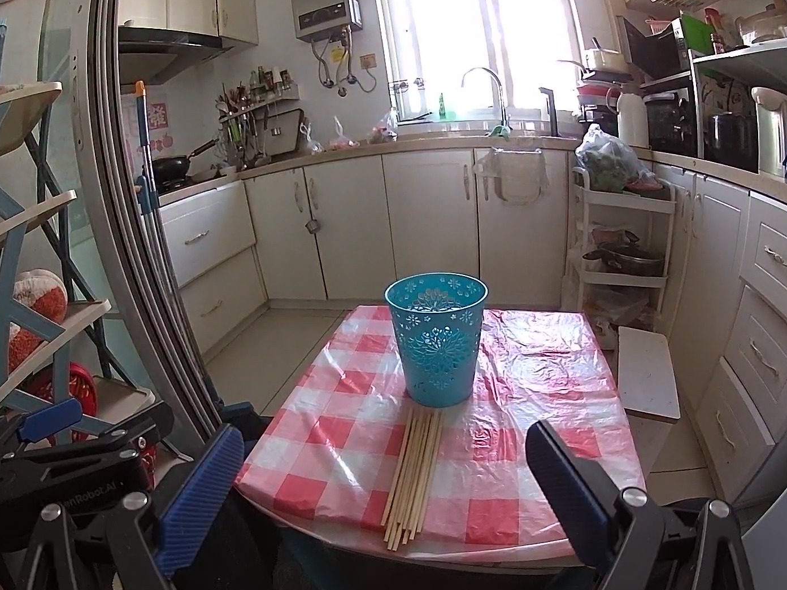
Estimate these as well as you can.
Input: Imagine walking toward the camera from a point far beyond both objects along its line of sight. Which would you reach first, the chopstick at column 408, row 498 or the black wok at column 166, row 169?
Output: the black wok
Input: Would a person facing the camera see the black wok at column 166, row 169 to the left of the chopstick at column 408, row 498?
Output: no
Input: A robot reported the chopstick at column 408, row 498 as the more distant object compared with the black wok at column 166, row 169. Was that report accurate?
Output: no
Input: To drag the black wok at column 166, row 169 away from the chopstick at column 408, row 498, should I pull it rightward in the picture?
Output: no
